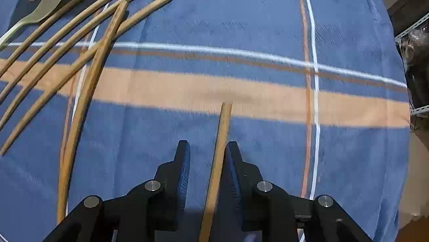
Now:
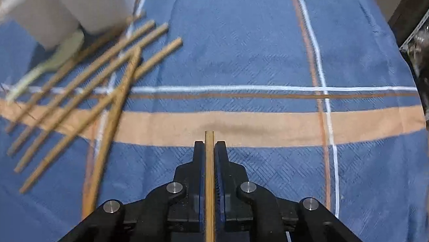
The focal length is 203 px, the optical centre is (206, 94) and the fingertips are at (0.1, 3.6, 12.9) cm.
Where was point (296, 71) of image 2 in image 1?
[288, 41]
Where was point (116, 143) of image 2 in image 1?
[95, 101]
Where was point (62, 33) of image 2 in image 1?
out of view
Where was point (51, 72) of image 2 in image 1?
[33, 25]
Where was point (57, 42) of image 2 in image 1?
out of view
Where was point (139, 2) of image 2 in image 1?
out of view
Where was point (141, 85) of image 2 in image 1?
[124, 40]
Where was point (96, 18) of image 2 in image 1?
out of view
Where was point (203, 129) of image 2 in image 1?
[186, 92]
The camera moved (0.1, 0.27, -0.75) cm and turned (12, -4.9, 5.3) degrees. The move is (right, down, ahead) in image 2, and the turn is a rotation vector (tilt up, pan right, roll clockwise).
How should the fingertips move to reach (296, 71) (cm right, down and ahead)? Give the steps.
Match in image 1: (288, 41)
Lens distortion: small
Without the rotation = (288, 41) rotated by (-12, 4.9, -5.3) degrees = (302, 75)
Disparity in x = 302 - 296 = 6 px, too small to triangulate
Depth ~ 15.7 cm
Right of the camera ~ 7.5 cm
Down from the camera ~ -2.0 cm
From the fingertips = (right, down, depth) - fingertips = (7.5, -2.0, 15.7) - (0.1, 3.6, 12.9) = (7.4, -5.6, 2.8) cm
Between the fingers? no
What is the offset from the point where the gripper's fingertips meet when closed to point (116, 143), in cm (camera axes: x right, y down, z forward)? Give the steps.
Match in image 1: (95, 101)
Lens distortion: too large to triangulate
Depth ~ 14.8 cm
Right of the camera ~ -7.2 cm
Down from the camera ~ 3.9 cm
From the fingertips = (right, down, depth) - fingertips = (-7.2, 3.9, 14.8) - (0.1, 3.6, 12.9) = (-7.3, 0.3, 1.9) cm
Between the fingers? no
